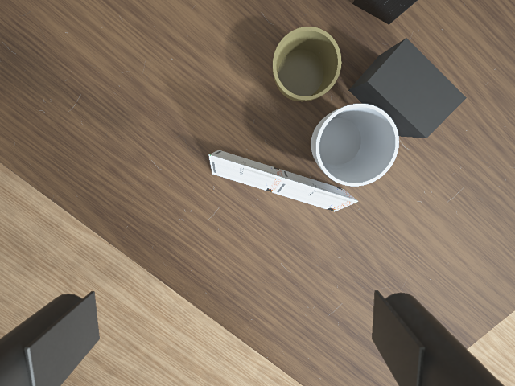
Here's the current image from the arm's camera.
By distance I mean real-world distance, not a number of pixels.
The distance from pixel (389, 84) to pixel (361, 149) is 6.2 centimeters.
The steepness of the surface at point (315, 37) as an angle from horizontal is 88°.
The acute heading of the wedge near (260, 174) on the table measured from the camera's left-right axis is 17°.
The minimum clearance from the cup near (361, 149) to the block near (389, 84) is 1.0 centimeters.
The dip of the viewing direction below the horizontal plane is 77°.
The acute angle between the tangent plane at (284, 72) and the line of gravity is 90°.
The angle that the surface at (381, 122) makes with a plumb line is 2°.
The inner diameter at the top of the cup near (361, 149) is 5.1 centimeters.
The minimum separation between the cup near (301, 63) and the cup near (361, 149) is 1.4 centimeters.
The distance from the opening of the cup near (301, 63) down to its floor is 3.9 centimeters.
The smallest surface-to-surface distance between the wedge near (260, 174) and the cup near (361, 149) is 1.0 centimeters.
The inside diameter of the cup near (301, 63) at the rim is 4.3 centimeters.
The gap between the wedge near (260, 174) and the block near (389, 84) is 6.4 centimeters.
